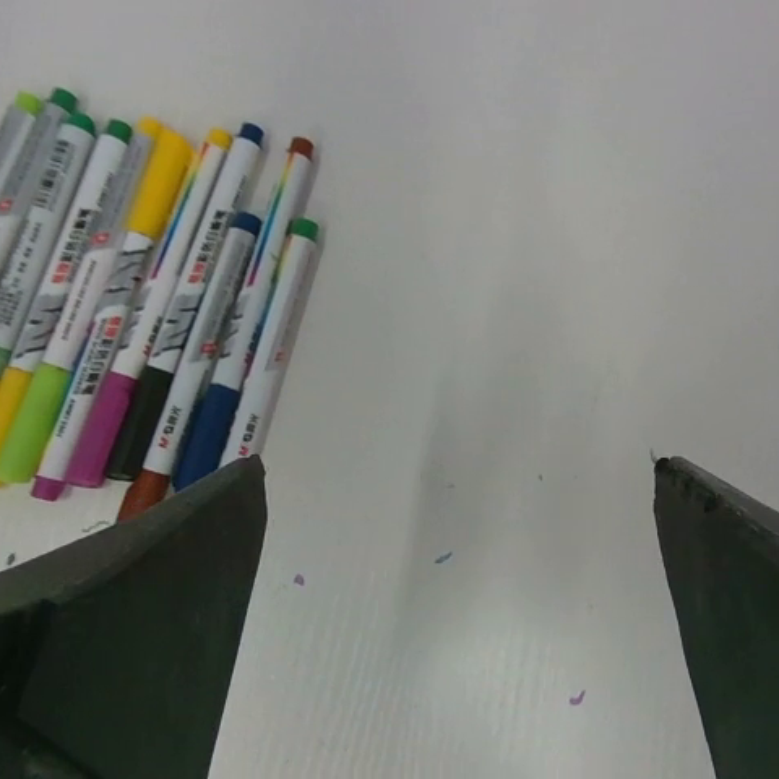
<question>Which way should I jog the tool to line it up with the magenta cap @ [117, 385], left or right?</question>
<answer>left</answer>
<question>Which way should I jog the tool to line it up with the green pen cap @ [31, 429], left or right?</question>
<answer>left</answer>
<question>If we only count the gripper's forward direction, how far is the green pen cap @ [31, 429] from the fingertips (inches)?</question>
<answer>2.3 inches</answer>
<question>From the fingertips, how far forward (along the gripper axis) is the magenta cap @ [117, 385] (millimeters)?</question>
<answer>75 millimeters</answer>
